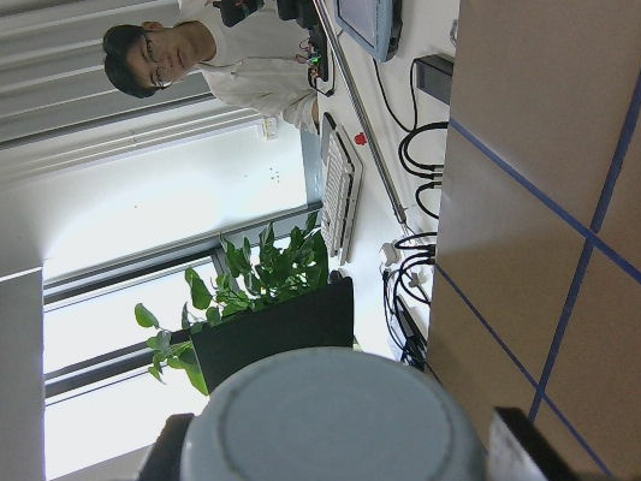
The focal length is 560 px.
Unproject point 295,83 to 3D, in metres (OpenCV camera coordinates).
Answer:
(-0.075, -0.467, 1.653)

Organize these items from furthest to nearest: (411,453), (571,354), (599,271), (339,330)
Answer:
(339,330) → (571,354) → (599,271) → (411,453)

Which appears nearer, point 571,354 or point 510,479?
point 510,479

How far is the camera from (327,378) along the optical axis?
0.137 m

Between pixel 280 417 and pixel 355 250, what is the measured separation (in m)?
1.321

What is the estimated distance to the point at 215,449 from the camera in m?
0.116

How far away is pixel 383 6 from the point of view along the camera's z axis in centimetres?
84.1

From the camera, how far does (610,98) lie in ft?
1.450

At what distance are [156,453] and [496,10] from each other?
1.740ft

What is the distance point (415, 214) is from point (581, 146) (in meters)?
0.531

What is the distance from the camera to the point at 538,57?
50.1 centimetres

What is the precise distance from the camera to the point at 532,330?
64.6 centimetres

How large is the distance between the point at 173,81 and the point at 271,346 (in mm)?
844

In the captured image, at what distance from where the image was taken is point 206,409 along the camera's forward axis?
0.129 metres

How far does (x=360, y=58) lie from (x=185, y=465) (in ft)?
3.310

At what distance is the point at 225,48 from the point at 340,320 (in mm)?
859

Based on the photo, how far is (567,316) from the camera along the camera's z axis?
22.79 inches

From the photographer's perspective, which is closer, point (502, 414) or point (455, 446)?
point (455, 446)

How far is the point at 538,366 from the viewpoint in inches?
25.89

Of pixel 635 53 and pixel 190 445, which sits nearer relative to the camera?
pixel 190 445

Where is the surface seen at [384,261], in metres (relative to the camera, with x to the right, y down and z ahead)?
(0.136, 0.045, 1.204)

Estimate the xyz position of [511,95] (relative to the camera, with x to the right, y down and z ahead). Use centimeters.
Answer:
(18.8, -14.3, 55.4)

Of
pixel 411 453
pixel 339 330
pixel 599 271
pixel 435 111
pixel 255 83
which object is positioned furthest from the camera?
pixel 255 83
